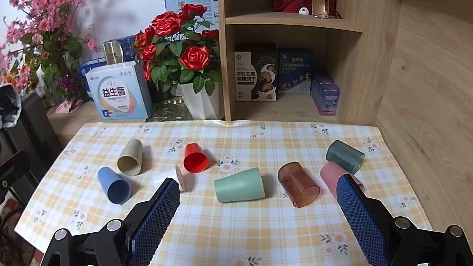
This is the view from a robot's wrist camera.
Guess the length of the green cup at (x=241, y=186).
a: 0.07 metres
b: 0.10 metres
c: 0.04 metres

b

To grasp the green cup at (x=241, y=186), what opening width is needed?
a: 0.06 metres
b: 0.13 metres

a

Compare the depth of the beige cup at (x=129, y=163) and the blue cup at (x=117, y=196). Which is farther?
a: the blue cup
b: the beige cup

b

